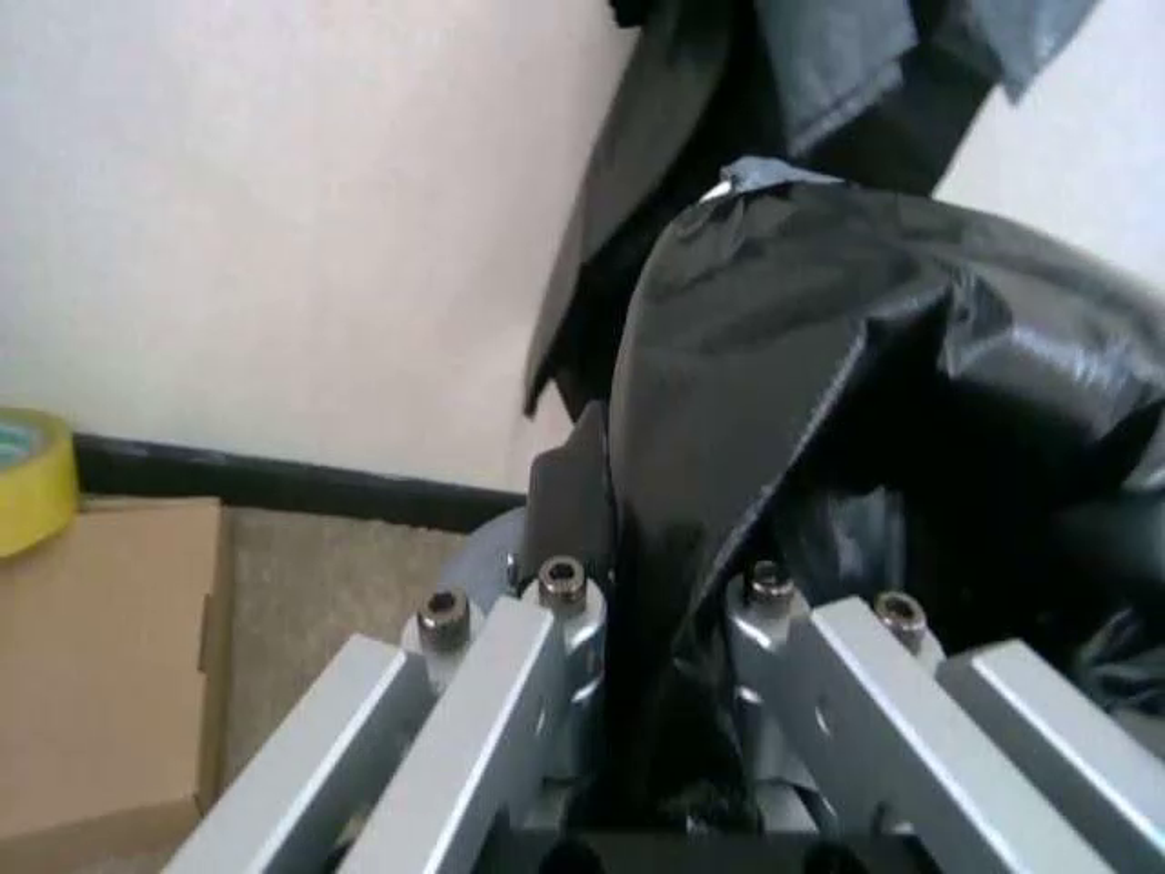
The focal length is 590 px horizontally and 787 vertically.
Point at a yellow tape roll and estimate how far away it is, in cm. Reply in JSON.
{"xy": [39, 468], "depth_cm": 41.9}
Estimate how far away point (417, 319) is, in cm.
46.1
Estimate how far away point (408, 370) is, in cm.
48.8
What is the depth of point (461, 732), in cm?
6.7
